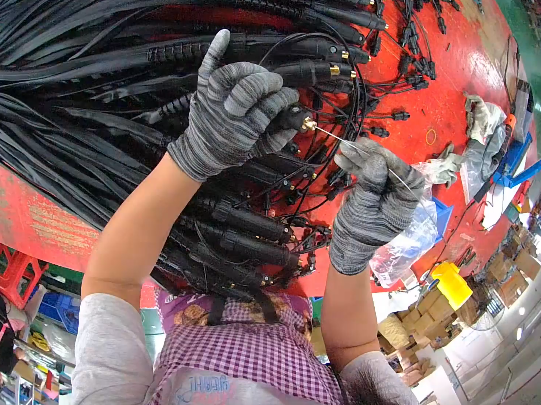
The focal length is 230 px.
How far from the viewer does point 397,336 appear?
2265 millimetres

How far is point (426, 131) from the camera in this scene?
1.285 ft

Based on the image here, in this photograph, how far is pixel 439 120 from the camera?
38.6 centimetres

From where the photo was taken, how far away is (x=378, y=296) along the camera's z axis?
1207 millimetres

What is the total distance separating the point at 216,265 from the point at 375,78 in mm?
395

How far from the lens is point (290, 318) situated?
1.380ft

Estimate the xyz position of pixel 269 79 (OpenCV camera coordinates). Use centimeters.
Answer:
(-0.1, -9.7, 15.8)

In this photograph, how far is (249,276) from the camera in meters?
0.32

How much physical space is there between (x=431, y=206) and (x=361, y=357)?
32.5 cm

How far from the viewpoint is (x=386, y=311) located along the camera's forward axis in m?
1.22

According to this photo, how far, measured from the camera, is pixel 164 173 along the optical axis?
0.22 metres

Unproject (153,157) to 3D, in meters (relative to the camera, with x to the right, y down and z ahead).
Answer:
(-0.148, -0.058, 0.256)

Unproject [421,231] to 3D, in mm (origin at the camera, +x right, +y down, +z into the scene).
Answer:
(332, 62, 411)

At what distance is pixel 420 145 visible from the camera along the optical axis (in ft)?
1.34
